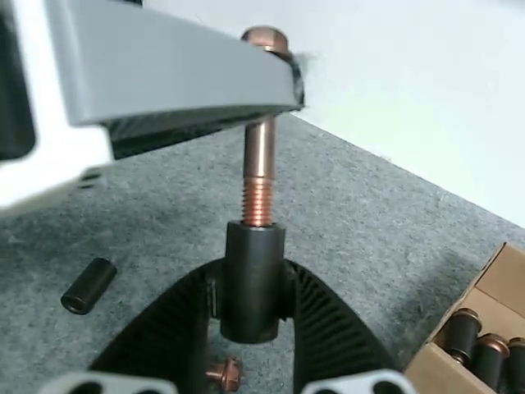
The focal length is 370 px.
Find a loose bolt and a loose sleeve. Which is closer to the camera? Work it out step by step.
Loose bolt: pixel (224, 373), depth ≈ 20.1 cm
Loose sleeve: pixel (89, 286), depth ≈ 22.8 cm
Depths: 20.1 < 22.8
Closer to the camera: loose bolt
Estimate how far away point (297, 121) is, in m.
0.531
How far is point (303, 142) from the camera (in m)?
0.479
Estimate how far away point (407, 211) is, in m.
0.394
